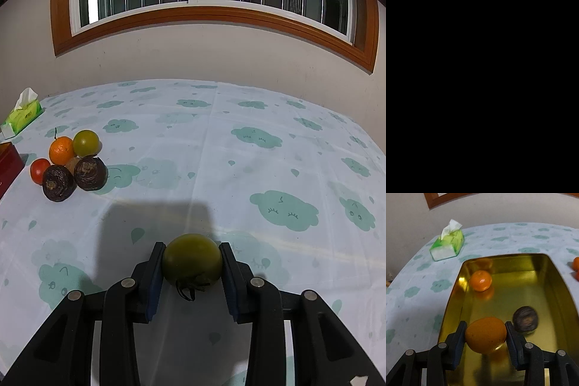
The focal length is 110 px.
the dark round fruit at column 525, row 321 camera depth (mm)	141
measured depth of the surface at column 409, row 270 (mm)	393
nearer item, the green tissue pack at column 447, row 246 vs the tangerine at column 481, row 280	tangerine
